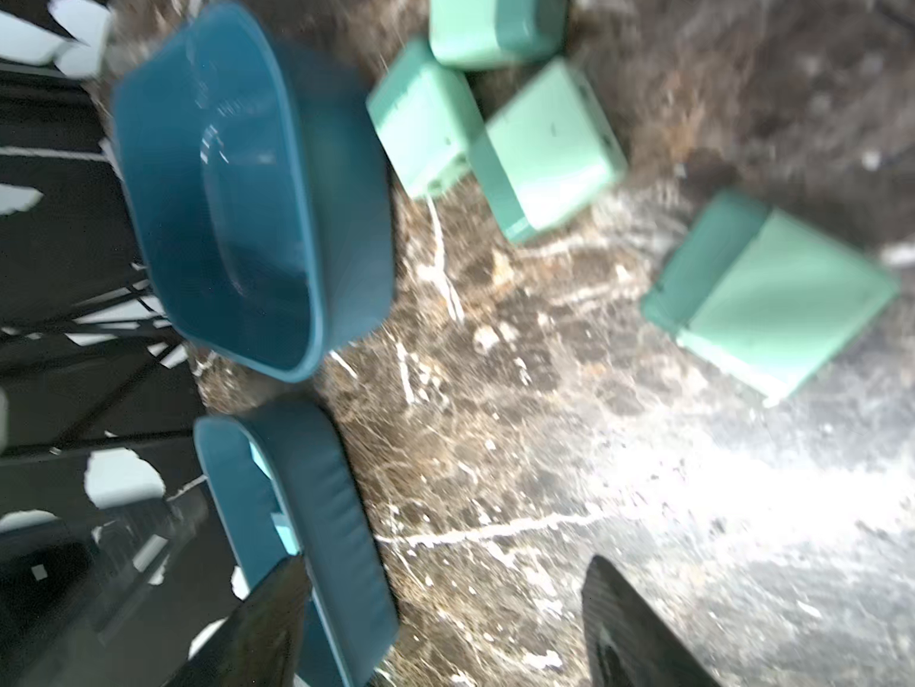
Could you tell me the side and height adjustment to line the gripper up with the mint green plugs at (548,148)? A rough figure will do.
=> Approximately 4 cm right and 8 cm up.
